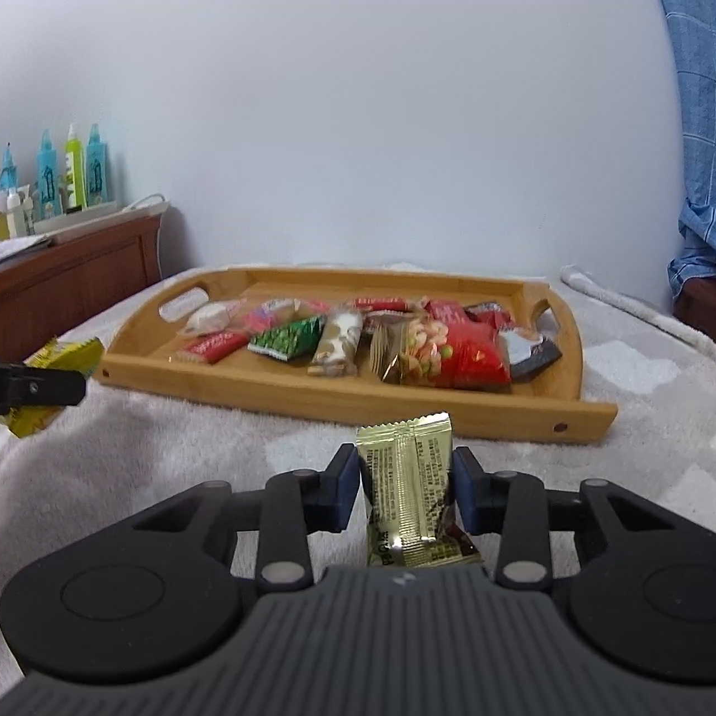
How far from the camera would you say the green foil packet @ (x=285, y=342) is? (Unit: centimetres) 28 cm.
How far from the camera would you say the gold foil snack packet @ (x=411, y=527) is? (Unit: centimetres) 12 cm.
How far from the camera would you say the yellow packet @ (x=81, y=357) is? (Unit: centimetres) 17 cm.
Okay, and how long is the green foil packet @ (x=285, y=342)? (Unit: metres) 0.05 m.
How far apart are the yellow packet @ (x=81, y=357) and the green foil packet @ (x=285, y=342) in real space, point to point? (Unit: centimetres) 14 cm.
